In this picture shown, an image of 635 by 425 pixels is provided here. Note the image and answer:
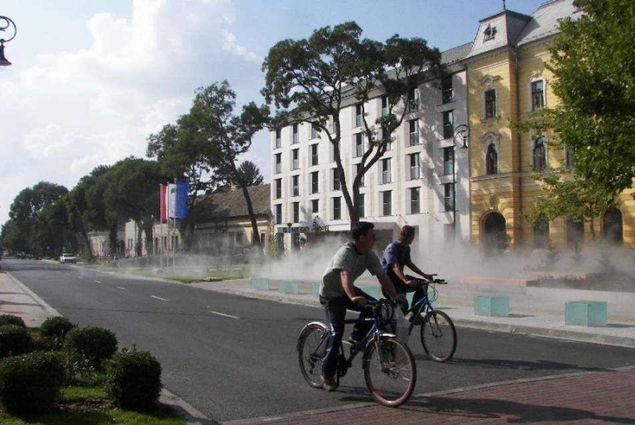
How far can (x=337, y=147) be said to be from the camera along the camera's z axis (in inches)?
1737

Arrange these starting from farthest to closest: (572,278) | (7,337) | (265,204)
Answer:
(265,204) → (572,278) → (7,337)

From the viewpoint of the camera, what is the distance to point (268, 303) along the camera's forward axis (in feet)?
68.2

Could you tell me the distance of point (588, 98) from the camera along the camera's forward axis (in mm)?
14805

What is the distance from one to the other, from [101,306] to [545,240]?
89.4 ft

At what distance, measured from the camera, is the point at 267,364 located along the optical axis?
8.91 meters

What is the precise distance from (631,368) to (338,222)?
155 ft

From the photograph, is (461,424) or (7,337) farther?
(7,337)

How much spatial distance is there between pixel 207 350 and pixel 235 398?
3.50 metres

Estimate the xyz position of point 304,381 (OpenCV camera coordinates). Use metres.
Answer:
(-0.16, 2.02, 7.70)

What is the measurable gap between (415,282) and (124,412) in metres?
4.23

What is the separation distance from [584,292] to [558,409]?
12.7m

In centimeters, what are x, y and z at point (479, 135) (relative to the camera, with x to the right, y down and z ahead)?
(1059, -504, 4209)

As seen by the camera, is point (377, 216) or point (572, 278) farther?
point (377, 216)

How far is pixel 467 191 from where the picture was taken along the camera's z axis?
42594mm

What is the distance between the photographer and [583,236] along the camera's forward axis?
3575cm

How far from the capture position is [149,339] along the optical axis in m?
11.6

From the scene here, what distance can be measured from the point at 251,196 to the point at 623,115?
2497 inches

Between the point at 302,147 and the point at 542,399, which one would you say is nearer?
the point at 542,399

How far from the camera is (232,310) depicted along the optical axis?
17688 millimetres

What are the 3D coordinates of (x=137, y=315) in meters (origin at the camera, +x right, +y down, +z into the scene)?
(-4.48, 2.57, 16.03)

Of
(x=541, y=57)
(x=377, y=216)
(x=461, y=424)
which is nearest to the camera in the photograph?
(x=461, y=424)

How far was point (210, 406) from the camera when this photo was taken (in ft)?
21.7
